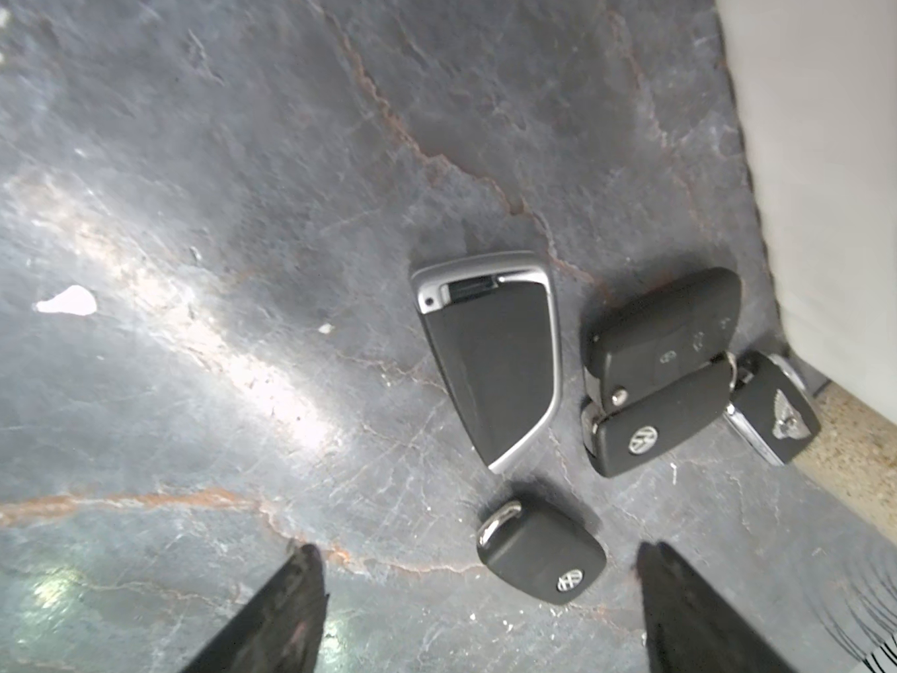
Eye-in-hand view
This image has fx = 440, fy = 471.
the car key at (540, 552) width (real)	35 mm.
